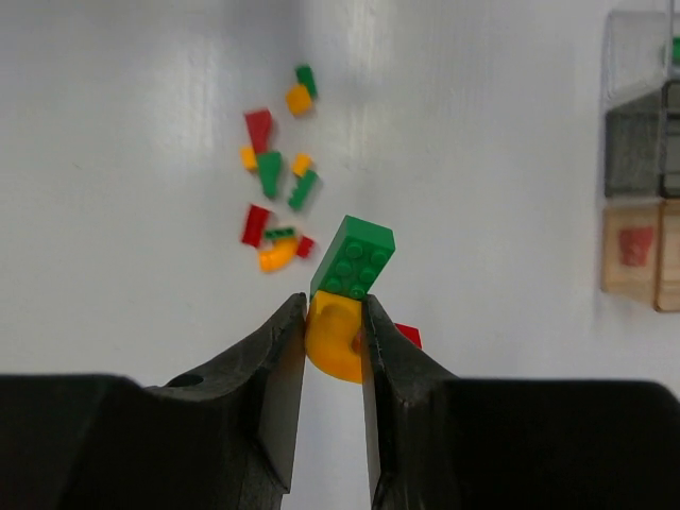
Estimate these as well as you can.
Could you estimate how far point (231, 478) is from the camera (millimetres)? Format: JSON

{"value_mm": 63}

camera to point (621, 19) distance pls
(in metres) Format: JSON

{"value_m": 0.340}

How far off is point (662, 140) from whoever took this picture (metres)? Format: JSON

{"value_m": 0.290}

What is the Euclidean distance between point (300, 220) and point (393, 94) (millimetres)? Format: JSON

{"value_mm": 127}

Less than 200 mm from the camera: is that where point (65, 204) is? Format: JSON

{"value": false}

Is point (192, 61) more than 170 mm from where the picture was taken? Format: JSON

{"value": true}

